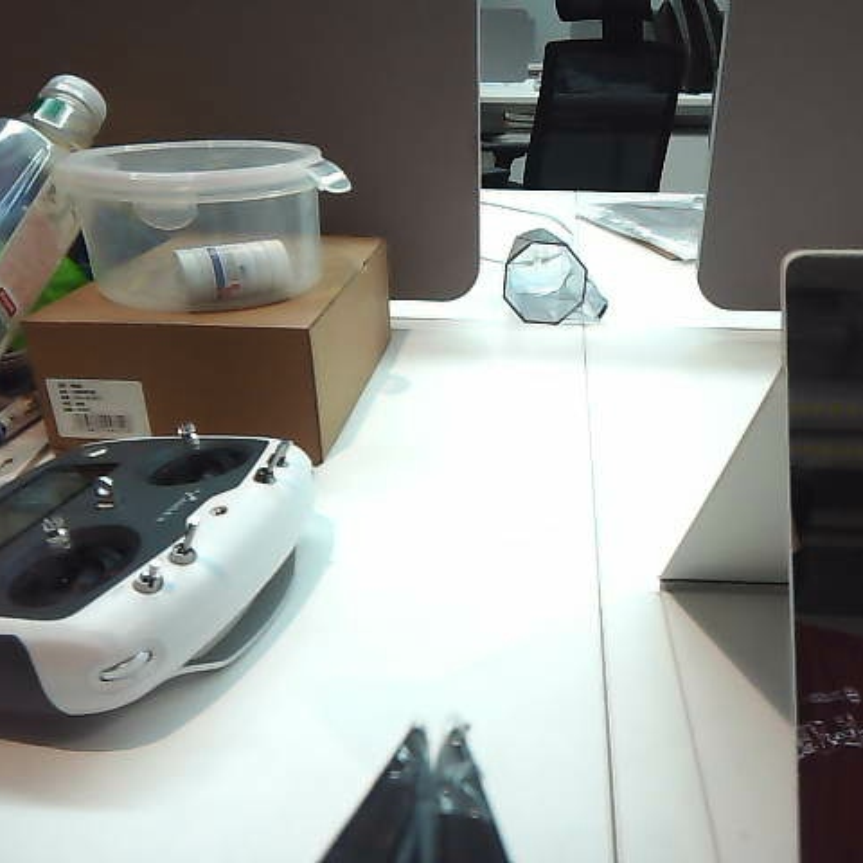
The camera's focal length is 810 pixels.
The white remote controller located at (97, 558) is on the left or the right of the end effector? left
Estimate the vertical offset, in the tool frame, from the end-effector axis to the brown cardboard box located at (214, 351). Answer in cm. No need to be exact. down: 11 cm
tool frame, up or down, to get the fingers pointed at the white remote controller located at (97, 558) down
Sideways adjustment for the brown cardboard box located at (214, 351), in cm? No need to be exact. left: 17 cm
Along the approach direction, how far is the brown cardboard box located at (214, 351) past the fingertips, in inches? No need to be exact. approximately 15 in
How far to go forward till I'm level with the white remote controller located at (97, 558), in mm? approximately 205 mm
